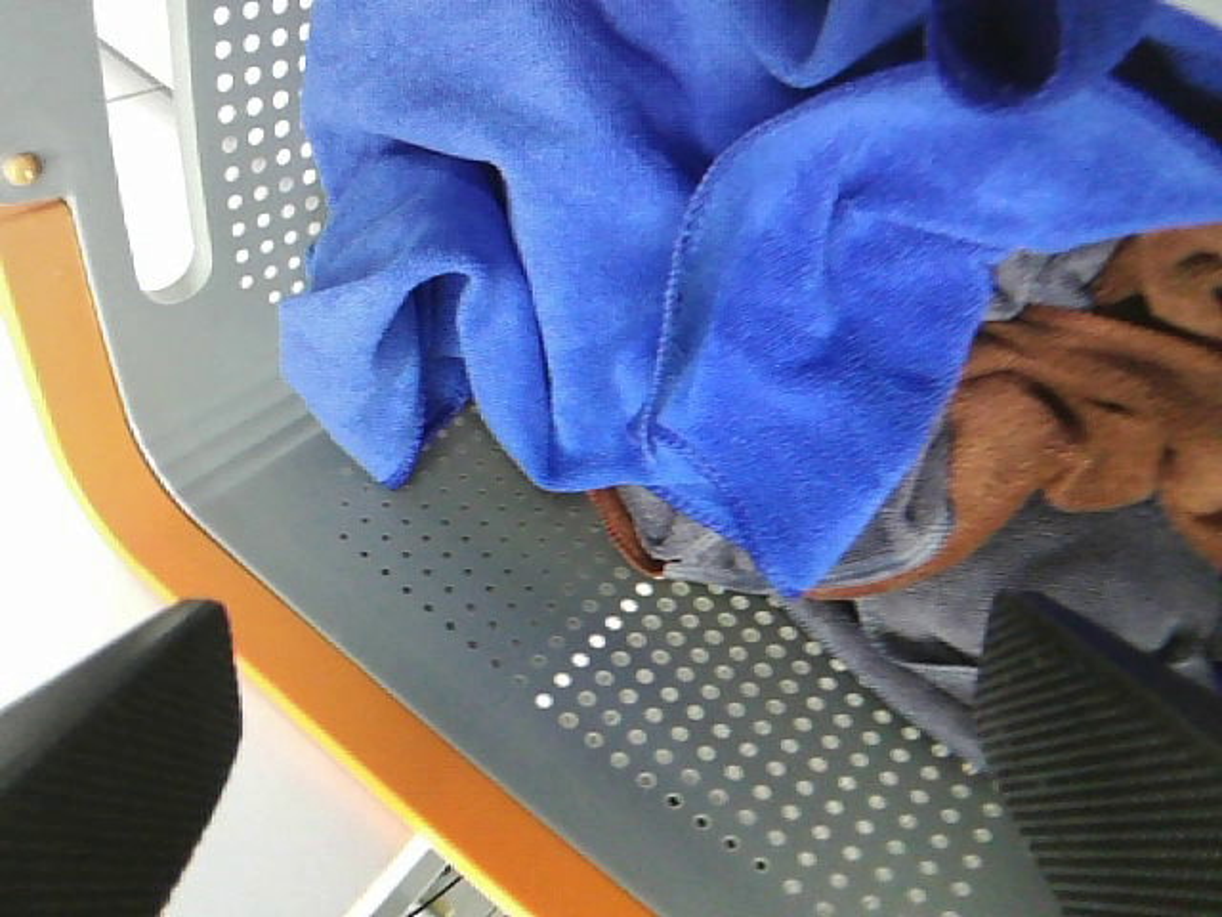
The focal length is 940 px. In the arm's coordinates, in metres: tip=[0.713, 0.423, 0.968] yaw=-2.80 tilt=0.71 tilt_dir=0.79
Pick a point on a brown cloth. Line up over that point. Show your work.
Brown cloth: pixel (1089, 411)
Going straight down, the gripper lands at: (1040, 213)
Offset right in the image ≈ 0.027 m
Offset up in the image ≈ -0.051 m
Image right, in the arm's axes = (cos(yaw), sin(yaw)) = (cos(-2.80), sin(-2.80)) = (-0.942, -0.335)
Image up, in the arm's axes = (-sin(yaw), cos(yaw)) = (0.335, -0.942)
Move = offset right · image right + offset up · image up = 0.027 · (-0.942, -0.335) + (-0.051) · (0.335, -0.942) = (-0.043, 0.039) m
Target = tip + move = (0.713, 0.423) + (-0.043, 0.039) = (0.670, 0.462) m
Distance to move = √((-0.043)² + 0.039²) = 0.058 m
Lined up before moving (within 0.02 m)? 0.058 ≥ 0.02, so no
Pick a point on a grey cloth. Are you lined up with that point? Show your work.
Grey cloth: pixel (917, 612)
Going straight down, the gripper lands at: (1040, 213)
Offset right in the image ≈ 0.006 m (as if seen from straight overhead; perspective puts the point's pixel left of the landing spot)
Offset up in the image ≈ -0.127 m
Image right, in the arm's axes = (cos(yaw), sin(yaw)) = (cos(-2.80), sin(-2.80)) = (-0.942, -0.335)
Image up, in the arm's axes = (-sin(yaw), cos(yaw)) = (0.335, -0.942)
Move = offset right · image right + offset up · image up = 0.006 · (-0.942, -0.335) + (-0.127) · (0.335, -0.942) = (-0.048, 0.118) m
Target = tip + move = (0.713, 0.423) + (-0.048, 0.118) = (0.665, 0.541) m
Distance to move = √((-0.048)² + 0.118²) = 0.127 m
Lined up (within 0.02 m)? 0.127 ≥ 0.02, so no
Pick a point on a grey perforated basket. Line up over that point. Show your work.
Grey perforated basket: pixel (573, 631)
Going straight down, the gripper lands at: (1040, 213)
Offset right in the image ≈ -0.092 m
Offset up in the image ≈ -0.163 m
Image right, in the arm's axes = (cos(yaw), sin(yaw)) = (cos(-2.80), sin(-2.80)) = (-0.942, -0.335)
Image up, in the arm's axes = (-sin(yaw), cos(yaw)) = (0.335, -0.942)
Move = offset right · image right + offset up · image up = -0.092 · (-0.942, -0.335) + (-0.163) · (0.335, -0.942) = (0.032, 0.184) m
Target = tip + move = (0.713, 0.423) + (0.032, 0.184) = (0.745, 0.607) m
Distance to move = √(0.032² + 0.184²) = 0.187 m
Lined up before moving (within 0.02 m)? 0.187 ≥ 0.02, so no
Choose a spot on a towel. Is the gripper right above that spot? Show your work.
Towel: pixel (802, 287)
Going straight down, the gripper lands at: (1040, 213)
Offset right in the image ≈ -0.053 m
Offset up in the image ≈ -0.035 m
Image right, in the arm's axes = (cos(yaw), sin(yaw)) = (cos(-2.80), sin(-2.80)) = (-0.942, -0.335)
Image up, in the arm's axes = (-sin(yaw), cos(yaw)) = (0.335, -0.942)
Move = offset right · image right + offset up · image up = -0.053 · (-0.942, -0.335) + (-0.035) · (0.335, -0.942) = (0.038, 0.051) m
Target = tip + move = (0.713, 0.423) + (0.038, 0.051) = (0.751, 0.474) m
Distance to move = √(0.038² + 0.051²) = 0.064 m
Lined up (within 0.02 m)? 0.064 ≥ 0.02, so no
